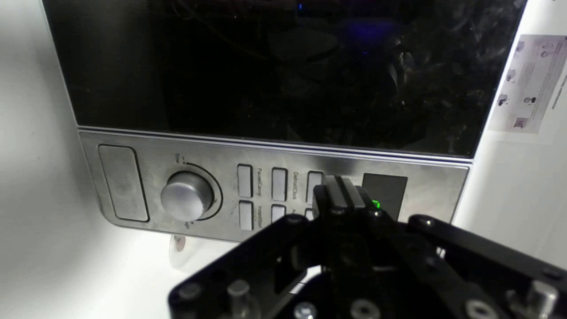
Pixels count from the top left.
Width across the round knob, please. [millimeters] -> approx. 28 millimeters
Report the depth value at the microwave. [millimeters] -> approx. 177 millimeters
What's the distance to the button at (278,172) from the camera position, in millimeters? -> approx. 192 millimeters
